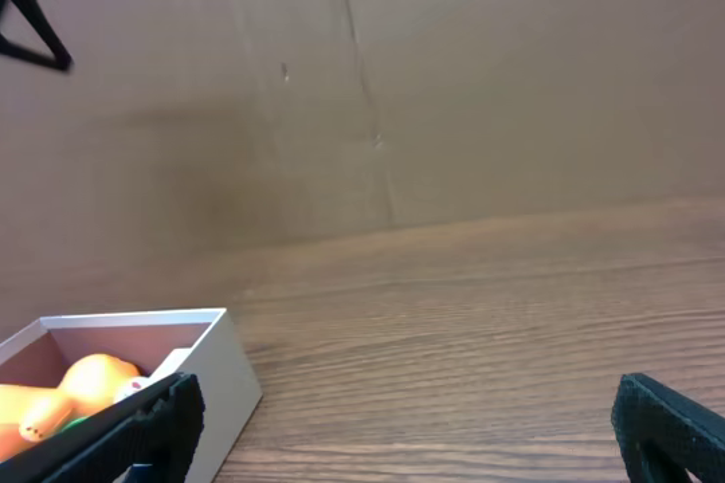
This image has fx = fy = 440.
(1) Does the orange toy near (x=22, y=413) lie left or right of the jaws?
Solution: left
(2) If the gripper moves 29 cm in the direction it points, is it still short of the orange toy near (x=22, y=413), or not?
Solution: no
(3) Please tell me how far I should go up or down in the tool frame to center on the orange toy near (x=22, y=413). In centimetres, please.
Solution: down 17.5 cm
